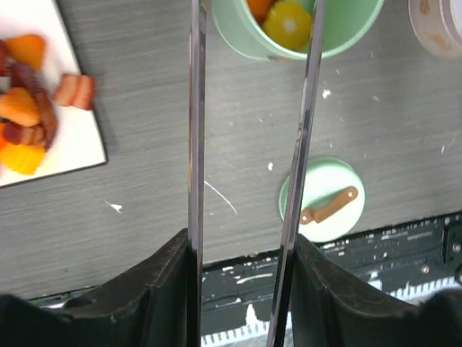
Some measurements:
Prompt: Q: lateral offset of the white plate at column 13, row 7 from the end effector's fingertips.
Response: Left 21.0cm.

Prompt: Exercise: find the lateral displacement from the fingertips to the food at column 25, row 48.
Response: Left 20.0cm.

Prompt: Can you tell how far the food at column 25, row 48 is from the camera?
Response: 31.9cm.

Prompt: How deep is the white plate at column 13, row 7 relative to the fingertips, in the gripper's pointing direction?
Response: 25.4cm.

